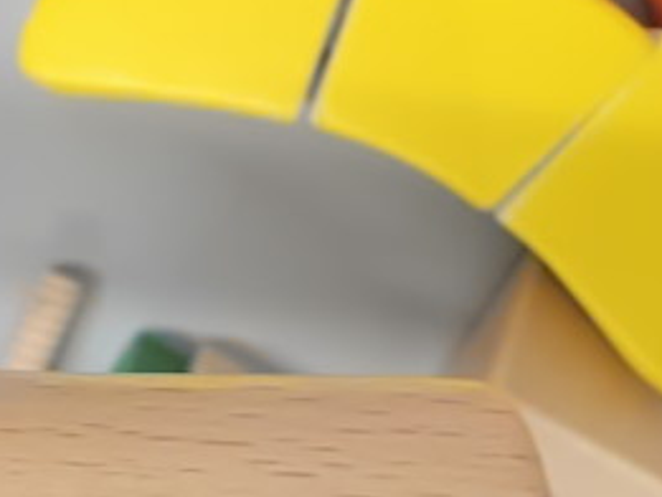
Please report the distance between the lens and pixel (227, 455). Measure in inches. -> 3.8 inches
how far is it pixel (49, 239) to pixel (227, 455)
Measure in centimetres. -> 16.3 centimetres
